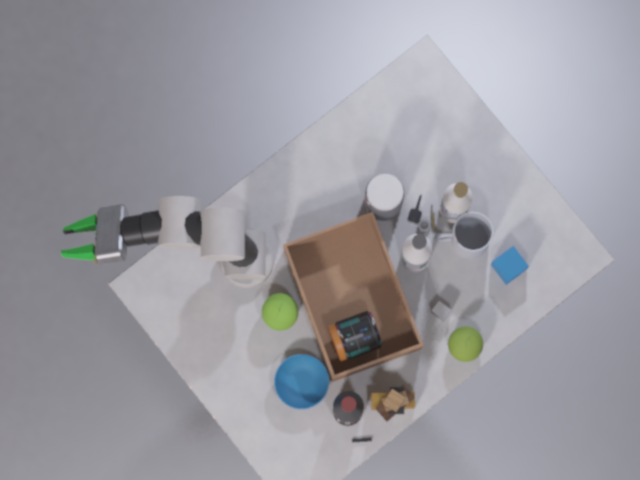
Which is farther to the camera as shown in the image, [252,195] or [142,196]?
[142,196]

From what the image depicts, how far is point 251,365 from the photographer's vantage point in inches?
160.15

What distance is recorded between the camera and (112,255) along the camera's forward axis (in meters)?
3.761

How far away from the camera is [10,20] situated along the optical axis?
5.090 metres

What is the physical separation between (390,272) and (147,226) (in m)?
0.586

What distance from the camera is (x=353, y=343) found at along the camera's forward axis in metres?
3.991

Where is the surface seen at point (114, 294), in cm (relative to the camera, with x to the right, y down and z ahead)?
(-53.0, 14.0, 497.2)

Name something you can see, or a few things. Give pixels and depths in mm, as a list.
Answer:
- block (509, 265): 4043 mm

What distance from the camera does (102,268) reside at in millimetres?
4983

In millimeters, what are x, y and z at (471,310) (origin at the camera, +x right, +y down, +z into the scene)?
(321, 149, 4084)

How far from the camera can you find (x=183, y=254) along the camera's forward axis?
4106 millimetres

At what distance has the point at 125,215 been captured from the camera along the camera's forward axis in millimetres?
3824

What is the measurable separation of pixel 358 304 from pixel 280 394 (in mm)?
253

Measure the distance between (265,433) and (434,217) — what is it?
0.582m

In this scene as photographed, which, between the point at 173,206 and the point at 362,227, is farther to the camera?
the point at 362,227

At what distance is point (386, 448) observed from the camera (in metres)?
4.907

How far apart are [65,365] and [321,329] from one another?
1.095 metres

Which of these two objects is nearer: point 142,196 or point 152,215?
point 152,215
